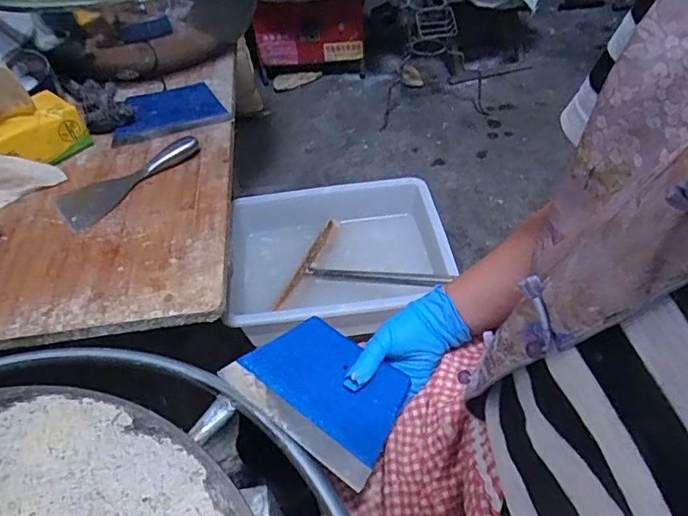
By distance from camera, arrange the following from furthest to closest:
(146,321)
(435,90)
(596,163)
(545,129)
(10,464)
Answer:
(435,90) > (545,129) > (146,321) > (10,464) > (596,163)

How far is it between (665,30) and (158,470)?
18.75 inches

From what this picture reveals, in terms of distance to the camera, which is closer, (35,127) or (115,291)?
(115,291)

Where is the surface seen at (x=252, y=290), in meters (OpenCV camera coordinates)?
(-0.157, 0.055, 0.878)

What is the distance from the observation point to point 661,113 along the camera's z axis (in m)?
0.243

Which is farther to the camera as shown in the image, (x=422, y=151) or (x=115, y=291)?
(x=422, y=151)

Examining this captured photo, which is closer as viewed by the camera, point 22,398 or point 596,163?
point 596,163

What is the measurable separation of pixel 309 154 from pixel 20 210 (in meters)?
1.114

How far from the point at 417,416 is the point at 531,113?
146.1cm

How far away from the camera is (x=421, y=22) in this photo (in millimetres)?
1525

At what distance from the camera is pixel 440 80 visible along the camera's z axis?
6.080 ft

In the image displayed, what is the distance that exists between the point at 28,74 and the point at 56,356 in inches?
27.44

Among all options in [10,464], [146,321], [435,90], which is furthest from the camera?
[435,90]

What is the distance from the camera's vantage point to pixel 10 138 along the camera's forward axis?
0.759 meters

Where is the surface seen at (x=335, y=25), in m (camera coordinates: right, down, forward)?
(-0.029, -0.824, 1.810)

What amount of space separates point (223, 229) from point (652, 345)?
54.8 centimetres

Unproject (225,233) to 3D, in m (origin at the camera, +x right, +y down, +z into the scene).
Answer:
(-0.158, -0.033, 0.681)

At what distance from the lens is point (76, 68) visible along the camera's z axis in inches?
39.86

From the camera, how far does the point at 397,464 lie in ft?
1.649

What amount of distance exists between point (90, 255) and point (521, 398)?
57.2 cm

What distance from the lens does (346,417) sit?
50.0 cm

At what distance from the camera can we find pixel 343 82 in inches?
76.02

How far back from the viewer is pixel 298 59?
190.6 centimetres
